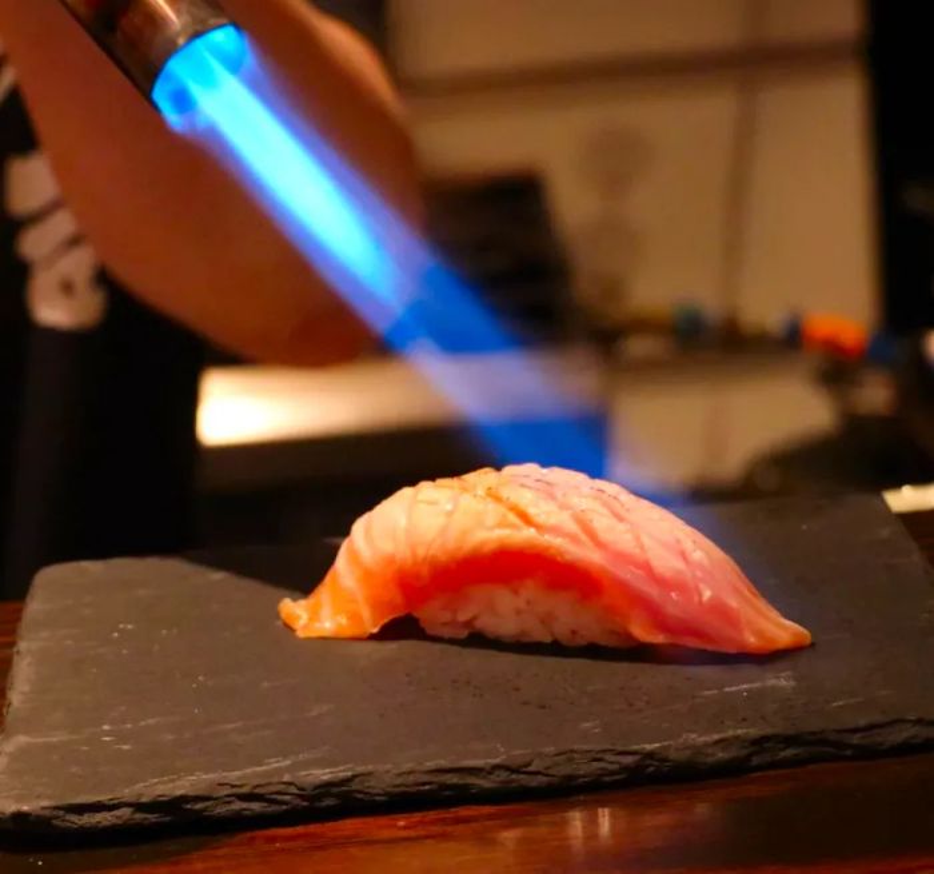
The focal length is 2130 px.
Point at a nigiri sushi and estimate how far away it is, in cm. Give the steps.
Location: (539, 569)
Edges: (283, 601), (807, 633)
Span in pixels = sqrt((807 - 283)^2 + (633 - 601)^2) = 525 px
Actual span: about 8.3 cm
Depth = focal length * actual span / span in pixels = 2130 * 8.3 / 525 = 33.7 cm
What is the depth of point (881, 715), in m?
0.317
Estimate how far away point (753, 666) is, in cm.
32.8
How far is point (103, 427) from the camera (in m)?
0.414
